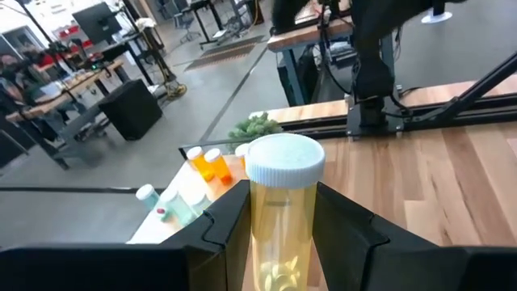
The white cap at x=284, y=158 or the yellow medicine bottle at x=195, y=153, farther from camera? yellow medicine bottle
